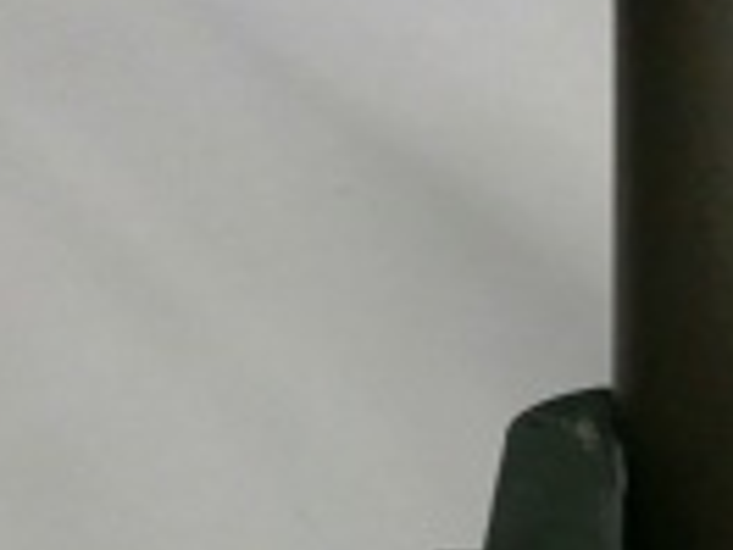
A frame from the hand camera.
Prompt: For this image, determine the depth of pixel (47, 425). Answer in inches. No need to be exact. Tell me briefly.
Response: Pixel (47, 425) lies at roughly 10 inches from the camera.

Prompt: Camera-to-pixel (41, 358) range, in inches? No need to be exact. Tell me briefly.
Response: The camera is separated from pixel (41, 358) by 11 inches.

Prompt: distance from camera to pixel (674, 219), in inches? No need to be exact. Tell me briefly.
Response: Measured from the camera, pixel (674, 219) is 3 inches away.

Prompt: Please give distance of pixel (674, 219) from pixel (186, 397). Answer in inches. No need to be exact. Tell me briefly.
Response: Measured point to point, pixel (674, 219) and pixel (186, 397) are 8 inches apart.

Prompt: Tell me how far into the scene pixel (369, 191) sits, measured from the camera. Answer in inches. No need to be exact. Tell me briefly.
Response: The range from the camera to pixel (369, 191) is 13 inches.

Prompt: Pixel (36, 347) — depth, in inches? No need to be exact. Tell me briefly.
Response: From where the picture was taken, pixel (36, 347) is about 11 inches away.

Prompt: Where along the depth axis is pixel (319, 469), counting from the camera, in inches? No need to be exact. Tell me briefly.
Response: Seen from the camera, pixel (319, 469) lies at a depth of 10 inches.

